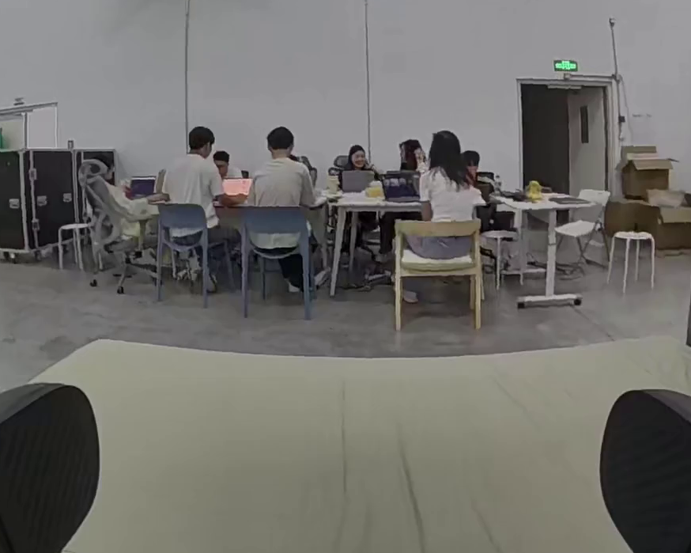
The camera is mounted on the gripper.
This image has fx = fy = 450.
Operator: Where along the depth axis is point (374, 20), counting from the camera?
Robot: ~17.3 feet
Operator: 4.4 feet: is point (22, 370) farther than that from the camera? Write 1 for yes and 0 for no.
Robot: 1
Operator: Does point (592, 41) lie farther from the camera than point (265, 215)? Write 1 for yes and 0 for no.
Robot: 1
Operator: Point (265, 215) is how far from point (592, 41)?
Robot: ~17.8 feet
Operator: Let me check the distance from point (382, 306) to point (288, 145).
Robot: ~4.5 feet
